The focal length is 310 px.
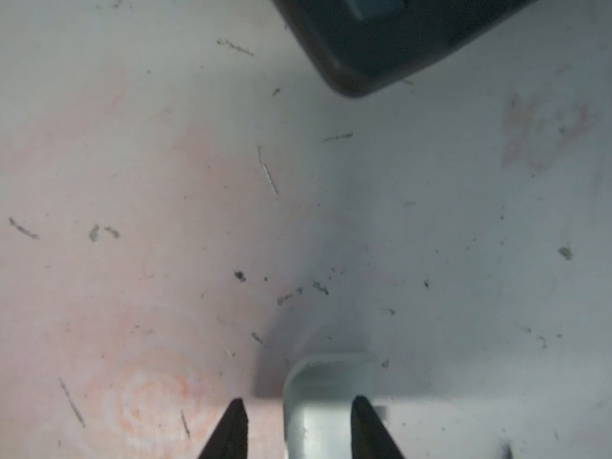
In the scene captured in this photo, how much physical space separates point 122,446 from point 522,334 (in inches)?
5.60

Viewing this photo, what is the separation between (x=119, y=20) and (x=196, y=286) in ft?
0.260

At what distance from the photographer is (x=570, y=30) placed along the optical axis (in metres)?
0.101

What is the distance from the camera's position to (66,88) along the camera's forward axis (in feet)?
0.305

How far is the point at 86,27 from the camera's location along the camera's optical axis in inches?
3.62

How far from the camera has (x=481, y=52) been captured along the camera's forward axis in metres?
0.100

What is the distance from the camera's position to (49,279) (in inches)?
3.81

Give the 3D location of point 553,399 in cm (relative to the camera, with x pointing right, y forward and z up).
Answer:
(8.7, 11.1, -5.6)

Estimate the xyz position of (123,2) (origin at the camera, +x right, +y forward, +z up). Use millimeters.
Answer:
(-55, 92, 63)

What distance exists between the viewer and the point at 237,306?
10.1 cm

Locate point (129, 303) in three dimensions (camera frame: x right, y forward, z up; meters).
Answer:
(-0.058, 0.099, -0.023)

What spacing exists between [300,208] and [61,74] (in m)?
0.082

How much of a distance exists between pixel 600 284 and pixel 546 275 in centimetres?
1.9

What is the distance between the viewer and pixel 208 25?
3.70 inches

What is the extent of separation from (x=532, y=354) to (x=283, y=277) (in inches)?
3.51

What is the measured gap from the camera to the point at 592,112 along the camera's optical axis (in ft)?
0.339

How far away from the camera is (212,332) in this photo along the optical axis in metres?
0.101
